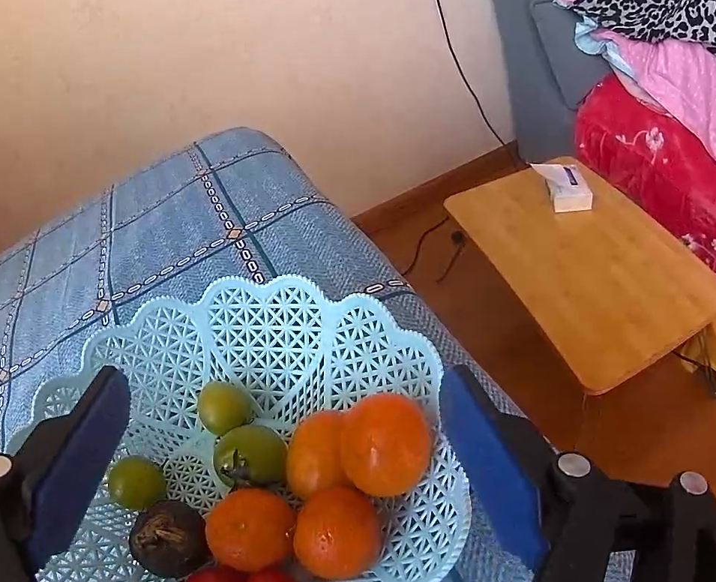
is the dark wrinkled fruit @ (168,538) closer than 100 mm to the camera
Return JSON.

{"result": false}

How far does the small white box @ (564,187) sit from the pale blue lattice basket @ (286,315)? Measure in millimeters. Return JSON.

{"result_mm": 863}

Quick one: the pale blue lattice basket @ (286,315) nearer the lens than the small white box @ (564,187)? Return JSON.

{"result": true}

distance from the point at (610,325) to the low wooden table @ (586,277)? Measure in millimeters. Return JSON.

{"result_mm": 115}

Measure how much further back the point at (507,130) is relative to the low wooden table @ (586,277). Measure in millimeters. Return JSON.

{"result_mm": 710}

